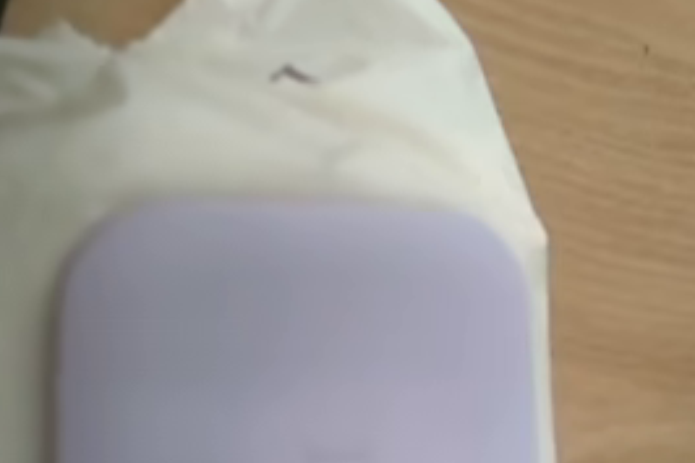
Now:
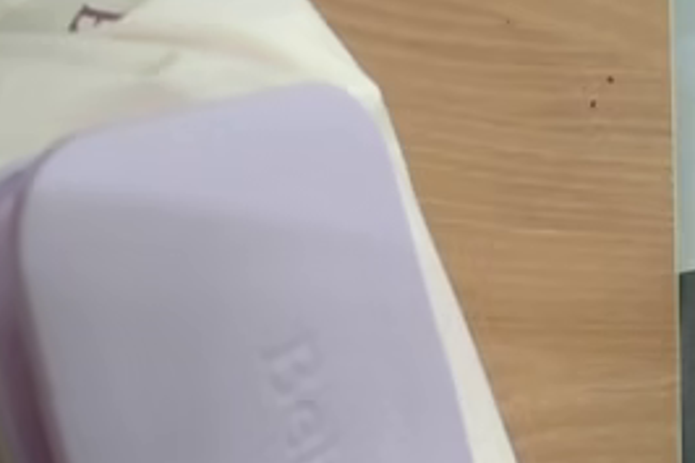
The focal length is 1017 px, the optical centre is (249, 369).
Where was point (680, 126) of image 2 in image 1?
out of view
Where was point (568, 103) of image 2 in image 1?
out of view
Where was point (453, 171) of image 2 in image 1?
[573, 195]
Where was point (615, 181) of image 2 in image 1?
out of view
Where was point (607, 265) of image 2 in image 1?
out of view
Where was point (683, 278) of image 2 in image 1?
out of view
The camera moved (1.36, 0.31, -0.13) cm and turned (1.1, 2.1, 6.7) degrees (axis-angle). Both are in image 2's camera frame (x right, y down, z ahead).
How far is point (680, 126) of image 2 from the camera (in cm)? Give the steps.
Match in image 1: out of view, so can't triangulate
Depth by eye: about 29.8 cm
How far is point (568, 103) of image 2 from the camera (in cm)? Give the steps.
Match in image 1: out of view, so can't triangulate
Depth by eye: about 26.3 cm
